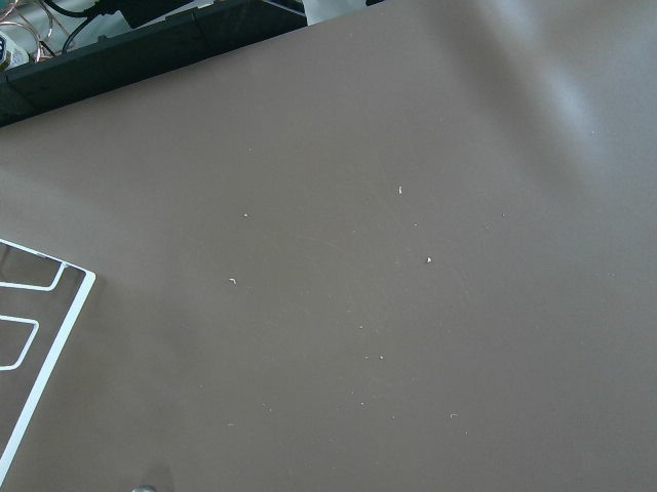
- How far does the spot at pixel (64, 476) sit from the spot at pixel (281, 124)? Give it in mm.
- approx. 365 millimeters
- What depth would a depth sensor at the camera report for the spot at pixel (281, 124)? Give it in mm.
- approx. 467 millimeters
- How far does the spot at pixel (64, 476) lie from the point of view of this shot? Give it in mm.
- approx. 396 millimeters
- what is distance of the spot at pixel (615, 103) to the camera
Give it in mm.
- approx. 458 millimeters
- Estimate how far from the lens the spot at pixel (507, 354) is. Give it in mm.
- approx. 405 millimeters
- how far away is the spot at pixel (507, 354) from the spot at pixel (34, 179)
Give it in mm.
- approx. 469 millimeters
